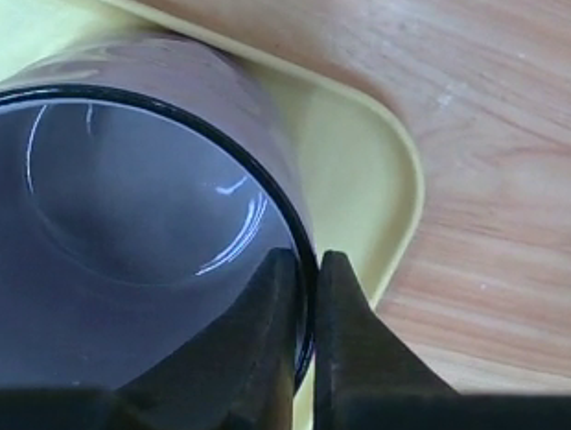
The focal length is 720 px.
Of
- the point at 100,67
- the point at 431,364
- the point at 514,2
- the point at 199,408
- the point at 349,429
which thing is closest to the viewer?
the point at 349,429

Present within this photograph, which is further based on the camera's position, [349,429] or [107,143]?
[107,143]

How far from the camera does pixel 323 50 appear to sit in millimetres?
209

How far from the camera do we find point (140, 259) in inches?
8.06

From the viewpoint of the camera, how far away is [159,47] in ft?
0.603

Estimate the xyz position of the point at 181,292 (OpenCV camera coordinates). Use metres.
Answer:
(-0.029, 0.021, 0.204)

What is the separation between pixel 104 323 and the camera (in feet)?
0.610

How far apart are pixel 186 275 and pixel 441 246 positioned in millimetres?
85

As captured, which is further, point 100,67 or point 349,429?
point 100,67

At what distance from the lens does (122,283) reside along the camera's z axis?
0.668ft

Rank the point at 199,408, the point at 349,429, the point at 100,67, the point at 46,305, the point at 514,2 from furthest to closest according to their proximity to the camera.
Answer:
the point at 514,2, the point at 46,305, the point at 100,67, the point at 199,408, the point at 349,429

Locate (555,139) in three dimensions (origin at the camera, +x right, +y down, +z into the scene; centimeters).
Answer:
(8.6, -2.4, 22.1)

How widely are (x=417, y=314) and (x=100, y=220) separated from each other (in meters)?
0.113

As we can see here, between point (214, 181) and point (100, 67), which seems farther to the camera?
point (214, 181)

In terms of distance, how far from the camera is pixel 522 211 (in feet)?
0.761

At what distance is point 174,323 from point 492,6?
0.416ft

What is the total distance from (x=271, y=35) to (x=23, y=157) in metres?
0.076

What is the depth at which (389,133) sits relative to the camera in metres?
0.215

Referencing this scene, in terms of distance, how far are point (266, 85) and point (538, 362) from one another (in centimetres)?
14.3

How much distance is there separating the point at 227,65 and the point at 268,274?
0.088m

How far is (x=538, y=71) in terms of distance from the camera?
0.693ft

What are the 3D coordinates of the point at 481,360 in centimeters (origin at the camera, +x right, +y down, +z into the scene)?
(7.1, 5.3, 25.8)

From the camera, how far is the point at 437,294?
24.5 centimetres
